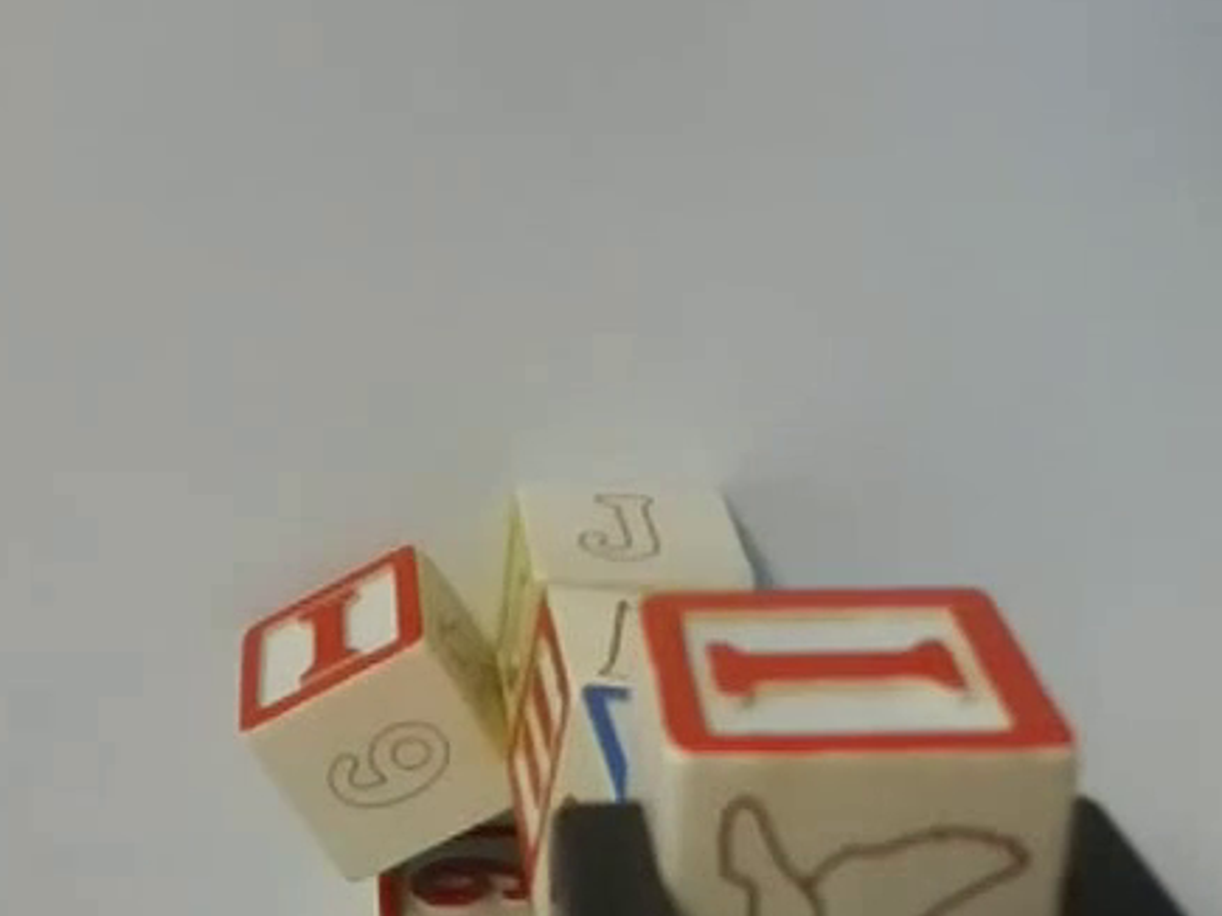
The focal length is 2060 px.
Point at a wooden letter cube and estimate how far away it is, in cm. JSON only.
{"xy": [877, 855], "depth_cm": 15.3}
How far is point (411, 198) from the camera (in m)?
0.27
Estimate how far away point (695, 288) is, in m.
0.28
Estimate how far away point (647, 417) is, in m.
0.29
